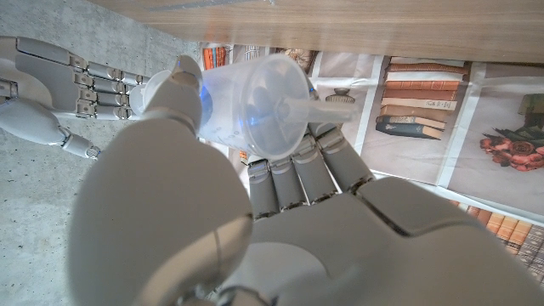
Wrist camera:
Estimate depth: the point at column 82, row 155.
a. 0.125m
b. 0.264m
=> b
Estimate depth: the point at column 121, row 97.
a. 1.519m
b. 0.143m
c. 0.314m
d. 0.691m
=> c
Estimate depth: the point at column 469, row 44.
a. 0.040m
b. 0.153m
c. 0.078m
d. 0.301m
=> d
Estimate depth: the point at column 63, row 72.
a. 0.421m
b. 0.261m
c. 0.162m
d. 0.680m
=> b
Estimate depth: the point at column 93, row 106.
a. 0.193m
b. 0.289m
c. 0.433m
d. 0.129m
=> b
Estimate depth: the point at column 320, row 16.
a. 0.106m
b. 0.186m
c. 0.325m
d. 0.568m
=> c
